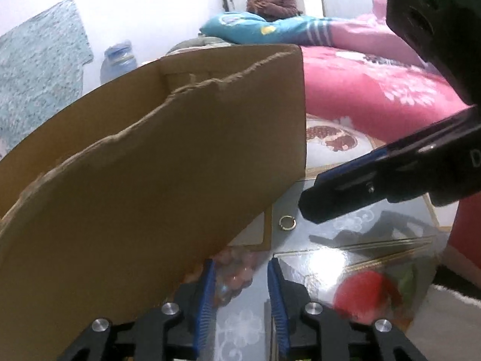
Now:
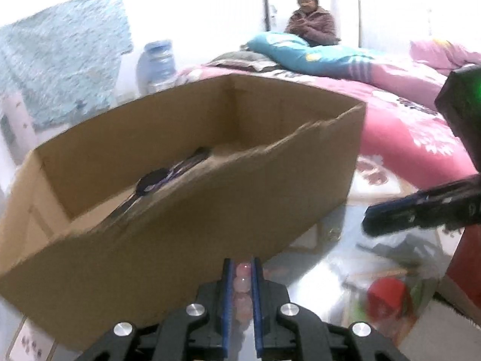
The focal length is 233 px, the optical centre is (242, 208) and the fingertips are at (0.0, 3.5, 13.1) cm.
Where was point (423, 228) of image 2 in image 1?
[400, 198]
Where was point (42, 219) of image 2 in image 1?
out of view
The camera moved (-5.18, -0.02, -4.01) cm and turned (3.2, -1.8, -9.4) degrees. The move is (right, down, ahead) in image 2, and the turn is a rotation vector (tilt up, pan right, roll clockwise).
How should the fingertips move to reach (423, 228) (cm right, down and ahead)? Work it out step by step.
In image 1: (400, 198)
Lens distortion: too large to triangulate
Depth ≈ 12.2 cm
Right of the camera ≈ 12.3 cm
Down from the camera ≈ 1.3 cm
Offset = (right, down, depth) - fingertips = (12.3, 1.3, 12.2) - (0.0, 3.5, 13.1) = (12.3, -2.2, -0.9) cm
Would closing now pinch that exact spot? no
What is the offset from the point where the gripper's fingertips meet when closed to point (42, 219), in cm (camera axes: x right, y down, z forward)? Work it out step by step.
In image 1: out of view, so can't triangulate
Depth ≈ 16.0 cm
Right of the camera ≈ -19.0 cm
Down from the camera ≈ 1.1 cm
Offset = (right, down, depth) - fingertips = (-19.0, 1.1, 16.0) - (0.0, 3.5, 13.1) = (-19.0, -2.4, 2.9) cm
Would closing now pinch that exact spot? no
